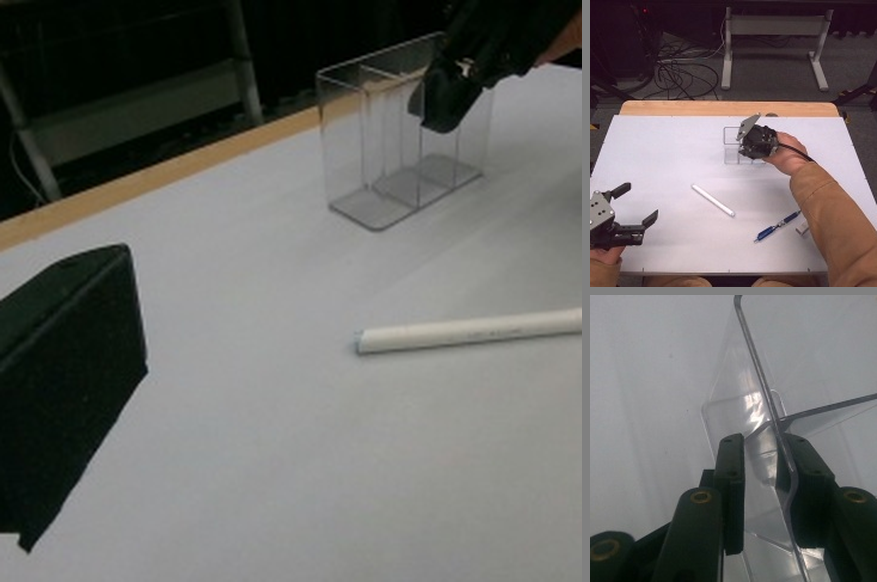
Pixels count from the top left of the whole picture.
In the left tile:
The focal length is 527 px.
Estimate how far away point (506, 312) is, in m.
0.301
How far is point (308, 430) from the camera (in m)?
0.247
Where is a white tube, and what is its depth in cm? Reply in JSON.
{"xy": [486, 328], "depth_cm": 27.9}
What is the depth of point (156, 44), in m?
2.038
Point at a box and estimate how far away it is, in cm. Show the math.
Position in the image: (401, 146)
Edges: (380, 52), (429, 204)
Size in the image = √((429 − 380)² + (204 − 52)²) = 160 px
Physical size ≈ 11.6 cm
Depth = focal length × physical size ÷ size in the image = 527 × 11.6 ÷ 160 = 38.2 cm
